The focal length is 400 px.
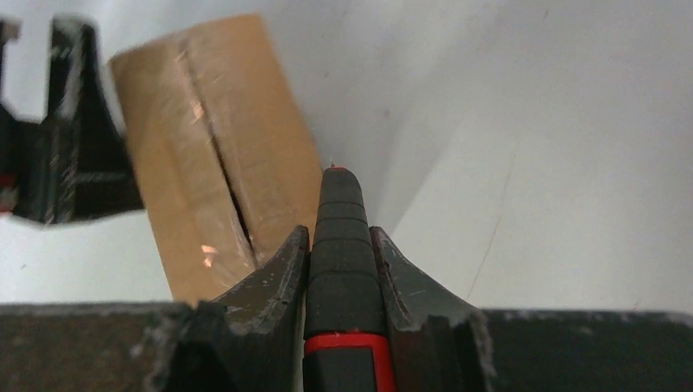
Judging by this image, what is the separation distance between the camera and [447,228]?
12.75 inches

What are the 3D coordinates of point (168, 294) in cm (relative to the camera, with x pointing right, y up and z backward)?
(-14.7, -8.2, -33.0)

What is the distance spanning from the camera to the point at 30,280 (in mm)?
340

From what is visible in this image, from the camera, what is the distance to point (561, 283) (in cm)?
31.0

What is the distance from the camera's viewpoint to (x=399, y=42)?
35.6 cm

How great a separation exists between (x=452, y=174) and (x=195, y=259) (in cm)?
21.3

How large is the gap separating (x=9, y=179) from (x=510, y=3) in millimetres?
389

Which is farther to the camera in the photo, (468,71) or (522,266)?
(468,71)

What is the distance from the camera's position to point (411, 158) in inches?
13.23

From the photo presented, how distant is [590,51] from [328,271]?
13.90 inches

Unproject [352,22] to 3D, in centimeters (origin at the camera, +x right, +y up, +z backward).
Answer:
(0.6, 15.9, -36.2)

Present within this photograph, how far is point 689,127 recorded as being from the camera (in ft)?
1.063

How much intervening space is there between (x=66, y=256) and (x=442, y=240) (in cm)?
32.1

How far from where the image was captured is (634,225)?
0.314 metres

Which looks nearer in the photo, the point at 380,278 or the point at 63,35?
the point at 380,278

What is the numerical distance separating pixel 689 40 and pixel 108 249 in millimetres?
528

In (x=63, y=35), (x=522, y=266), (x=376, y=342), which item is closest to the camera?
(x=376, y=342)

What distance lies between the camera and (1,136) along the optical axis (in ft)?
0.606

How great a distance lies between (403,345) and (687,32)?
0.426 m

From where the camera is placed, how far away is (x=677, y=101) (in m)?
0.329

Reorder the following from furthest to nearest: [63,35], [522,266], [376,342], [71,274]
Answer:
[71,274] → [522,266] → [63,35] → [376,342]

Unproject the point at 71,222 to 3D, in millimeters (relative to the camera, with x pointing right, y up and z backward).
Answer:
(-134, -13, -193)

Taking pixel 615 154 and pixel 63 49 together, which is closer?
pixel 63 49
